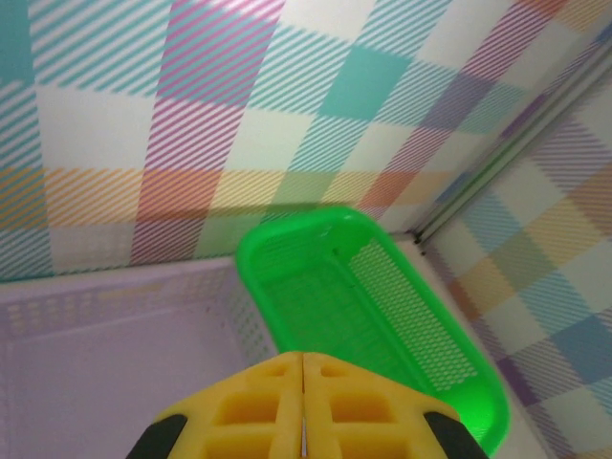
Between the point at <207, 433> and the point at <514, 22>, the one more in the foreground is the point at <207, 433>.
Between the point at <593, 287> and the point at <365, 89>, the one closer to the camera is the point at <365, 89>.
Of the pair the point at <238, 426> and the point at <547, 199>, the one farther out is the point at <547, 199>.
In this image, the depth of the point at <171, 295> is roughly 455 mm.
